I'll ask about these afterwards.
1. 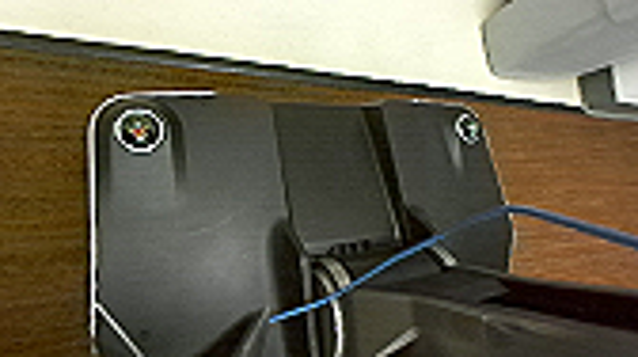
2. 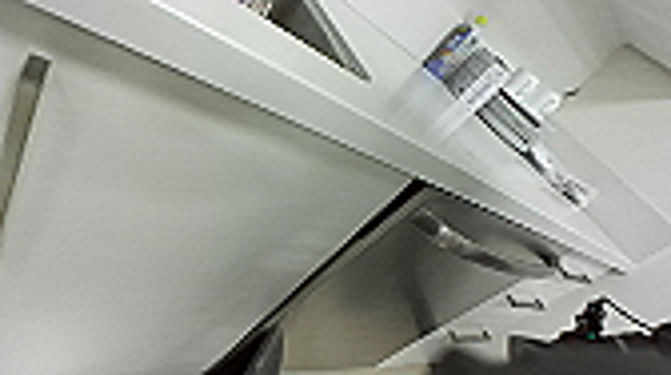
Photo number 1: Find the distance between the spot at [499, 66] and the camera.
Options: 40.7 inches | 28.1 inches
40.7 inches
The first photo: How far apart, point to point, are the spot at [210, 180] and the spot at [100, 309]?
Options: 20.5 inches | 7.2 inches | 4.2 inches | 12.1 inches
7.2 inches
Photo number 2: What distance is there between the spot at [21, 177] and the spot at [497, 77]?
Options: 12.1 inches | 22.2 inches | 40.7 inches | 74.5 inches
40.7 inches
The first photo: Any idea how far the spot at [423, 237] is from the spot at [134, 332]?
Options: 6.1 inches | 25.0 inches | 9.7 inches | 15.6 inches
15.6 inches
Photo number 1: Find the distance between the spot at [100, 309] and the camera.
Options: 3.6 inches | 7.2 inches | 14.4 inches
14.4 inches
